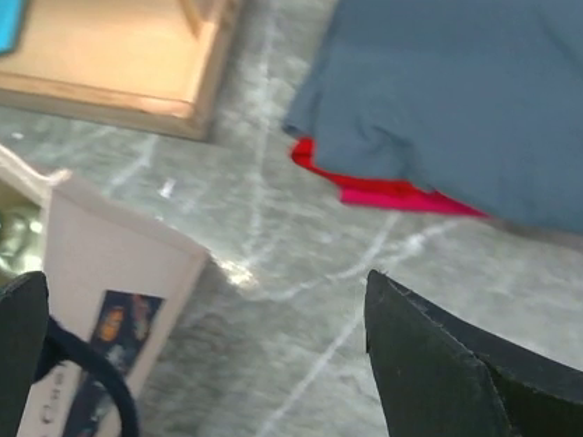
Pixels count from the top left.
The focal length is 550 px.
Prompt: Robot, how far forward along the gripper's axis is the green bottle @ (7, 233) from your fingertips? Measure in inches. Reply in plain English.
Response: To be level with the green bottle @ (7, 233), the gripper must still advance 5.9 inches.

Prompt: how much left or right till im lined up with the green bottle @ (7, 233)
Measure in inches. Reply in plain English.
Response: Measured left/right from the fingertips, the green bottle @ (7, 233) sits 5.6 inches left.

Prompt: Tell me the sideways offset of the canvas bag @ (122, 272) relative to the end effector. Measure in inches. Reply in plain English.
Response: The horizontal offset in the image from the tool tip to the canvas bag @ (122, 272) is 2.4 inches left.

Prompt: Am I, at my fingertips, closer than 30 inches to the grey cloth @ (485, 77)? Write 1 for yes and 0 for no.
Response: 1

Prompt: Distance from the jaw tips to the canvas bag @ (122, 272) along the approach axis? Measure in inches. Reply in plain English.
Response: Along where the gripper points, the separation between its tips and the canvas bag @ (122, 272) is 4.9 inches.

